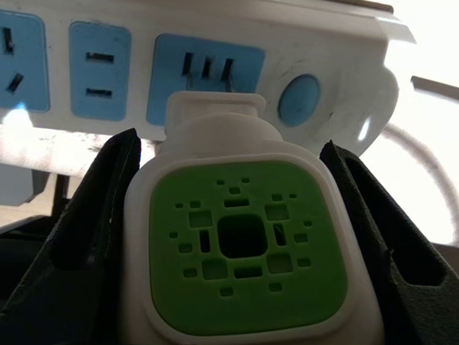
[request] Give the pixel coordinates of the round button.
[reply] (299, 100)
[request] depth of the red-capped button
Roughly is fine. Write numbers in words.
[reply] not visible
